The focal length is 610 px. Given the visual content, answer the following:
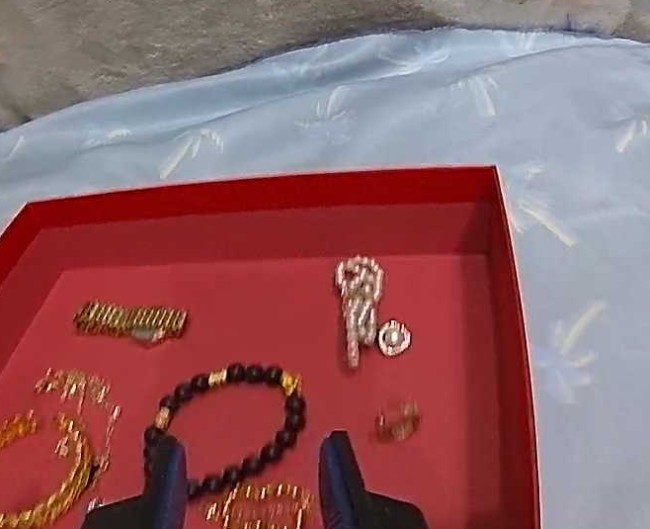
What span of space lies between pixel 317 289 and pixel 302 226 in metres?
0.031

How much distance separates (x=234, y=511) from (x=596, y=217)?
0.218 metres

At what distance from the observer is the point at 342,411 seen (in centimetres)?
23.1

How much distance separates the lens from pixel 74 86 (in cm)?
45.2

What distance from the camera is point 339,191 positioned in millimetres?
276

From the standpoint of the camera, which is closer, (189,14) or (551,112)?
(551,112)

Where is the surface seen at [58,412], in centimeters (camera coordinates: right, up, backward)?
(-11.7, -6.5, -24.7)

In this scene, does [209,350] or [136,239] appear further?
[136,239]

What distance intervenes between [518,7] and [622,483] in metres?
0.316

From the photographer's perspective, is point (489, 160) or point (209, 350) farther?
point (489, 160)

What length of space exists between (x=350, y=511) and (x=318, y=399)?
14.5 cm

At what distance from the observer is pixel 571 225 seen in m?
0.286

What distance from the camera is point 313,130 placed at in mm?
353

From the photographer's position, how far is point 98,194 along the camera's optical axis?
0.968 feet

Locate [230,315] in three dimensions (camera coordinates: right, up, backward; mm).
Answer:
(-43, -24, -280)

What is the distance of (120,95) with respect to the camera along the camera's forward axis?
0.431 meters

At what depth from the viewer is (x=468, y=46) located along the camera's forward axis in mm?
376
